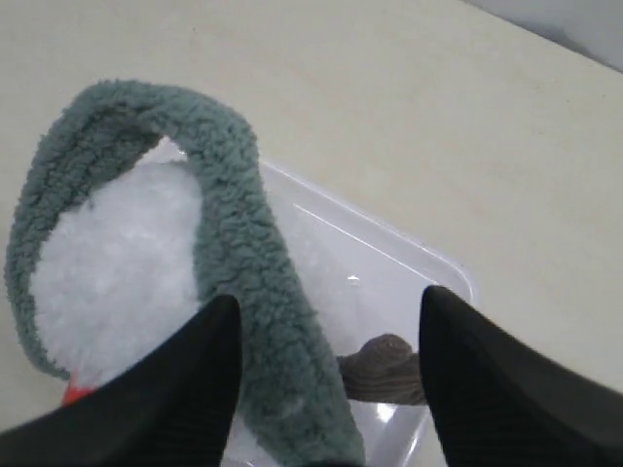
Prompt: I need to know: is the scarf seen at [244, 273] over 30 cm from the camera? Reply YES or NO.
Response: NO

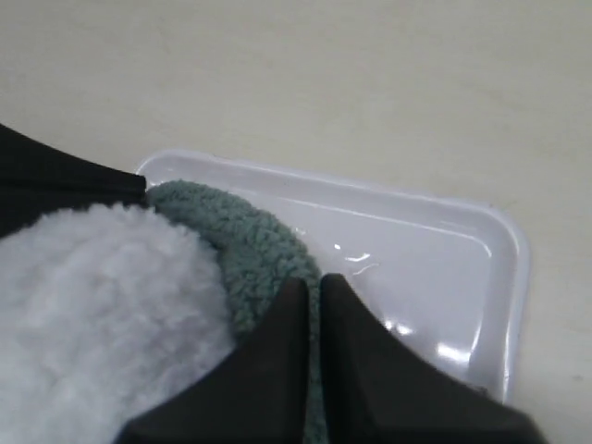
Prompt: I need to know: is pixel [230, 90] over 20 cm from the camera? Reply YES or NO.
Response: YES

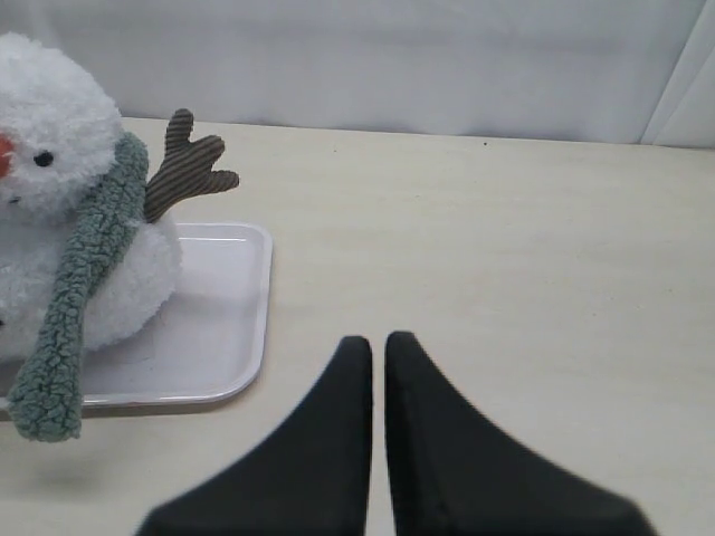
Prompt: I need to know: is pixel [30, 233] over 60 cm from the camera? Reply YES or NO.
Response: NO

